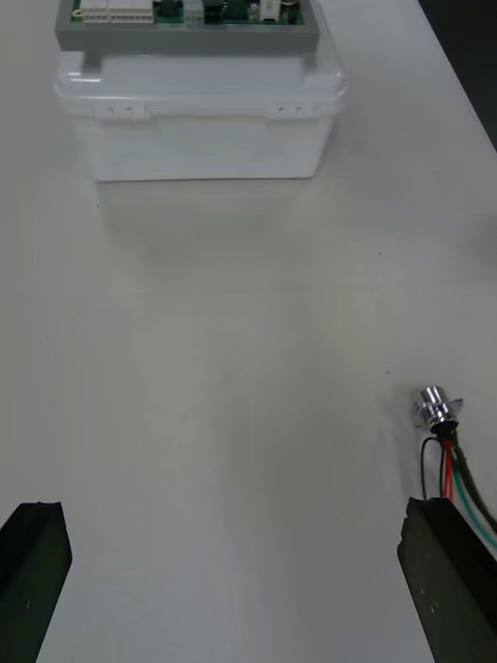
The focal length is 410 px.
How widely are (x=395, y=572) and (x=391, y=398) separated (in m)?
0.128

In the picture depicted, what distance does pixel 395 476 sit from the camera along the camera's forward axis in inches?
12.26

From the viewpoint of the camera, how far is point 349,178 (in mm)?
456

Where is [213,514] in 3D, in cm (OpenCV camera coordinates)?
(-2.2, 13.1, 28.7)

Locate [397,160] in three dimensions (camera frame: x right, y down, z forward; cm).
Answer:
(18.0, -20.2, 47.9)

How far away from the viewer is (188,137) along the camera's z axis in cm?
37.9

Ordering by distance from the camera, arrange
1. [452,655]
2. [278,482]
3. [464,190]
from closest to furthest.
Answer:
[452,655]
[278,482]
[464,190]

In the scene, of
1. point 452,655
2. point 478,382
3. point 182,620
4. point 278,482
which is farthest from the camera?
point 478,382

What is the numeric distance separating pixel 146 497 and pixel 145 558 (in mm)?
39

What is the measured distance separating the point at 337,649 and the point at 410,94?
2.030 ft

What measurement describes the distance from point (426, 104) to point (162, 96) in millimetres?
387

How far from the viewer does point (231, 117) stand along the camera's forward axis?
0.362 m

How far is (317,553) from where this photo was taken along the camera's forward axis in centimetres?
28.2

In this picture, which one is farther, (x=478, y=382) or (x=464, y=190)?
(x=464, y=190)

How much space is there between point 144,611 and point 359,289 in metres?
0.308

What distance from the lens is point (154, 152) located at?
15.45 inches

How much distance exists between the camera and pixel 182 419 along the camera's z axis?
31.5cm

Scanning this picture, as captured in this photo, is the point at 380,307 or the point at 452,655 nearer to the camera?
the point at 452,655

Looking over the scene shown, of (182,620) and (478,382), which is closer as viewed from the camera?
(182,620)

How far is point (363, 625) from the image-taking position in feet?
0.870

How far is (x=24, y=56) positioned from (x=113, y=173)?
0.243 m

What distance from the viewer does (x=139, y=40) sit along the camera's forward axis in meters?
0.297

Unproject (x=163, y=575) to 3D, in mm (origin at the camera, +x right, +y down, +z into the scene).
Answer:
(-54, 163, 267)
